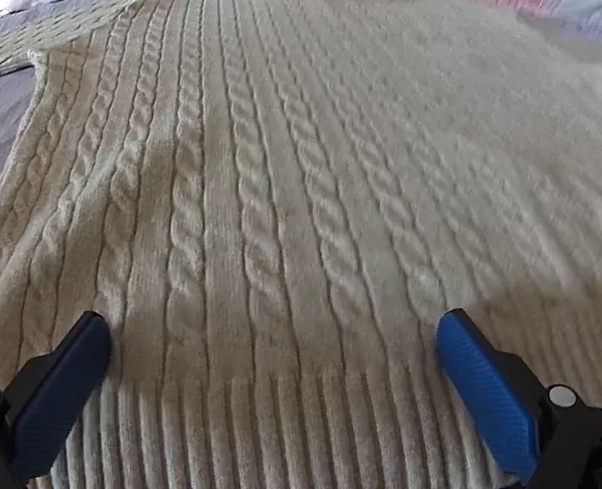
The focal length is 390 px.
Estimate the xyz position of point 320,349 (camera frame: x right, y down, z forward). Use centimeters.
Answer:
(0.6, 3.0, 10.9)

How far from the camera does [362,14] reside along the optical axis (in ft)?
0.872

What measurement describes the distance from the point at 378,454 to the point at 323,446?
15 millimetres

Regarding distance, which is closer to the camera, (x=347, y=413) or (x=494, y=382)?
(x=494, y=382)

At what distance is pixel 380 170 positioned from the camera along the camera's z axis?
0.155 m

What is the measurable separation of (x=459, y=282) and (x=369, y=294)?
33mm

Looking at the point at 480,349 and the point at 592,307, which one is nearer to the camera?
the point at 480,349

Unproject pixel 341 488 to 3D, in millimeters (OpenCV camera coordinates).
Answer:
(11, 63, 86)

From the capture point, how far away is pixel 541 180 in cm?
15.9

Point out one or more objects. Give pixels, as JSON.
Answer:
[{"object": "beige cable-knit sweater", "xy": [278, 173]}]

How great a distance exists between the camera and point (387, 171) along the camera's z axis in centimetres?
15.5

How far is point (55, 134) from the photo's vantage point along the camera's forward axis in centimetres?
16.0

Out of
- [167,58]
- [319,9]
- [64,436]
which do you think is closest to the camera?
[64,436]

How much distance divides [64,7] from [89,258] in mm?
324

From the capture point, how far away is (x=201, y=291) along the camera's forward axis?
0.118m

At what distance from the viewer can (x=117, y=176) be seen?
0.473ft

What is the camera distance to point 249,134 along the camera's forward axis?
16.5cm

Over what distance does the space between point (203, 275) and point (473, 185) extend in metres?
0.115
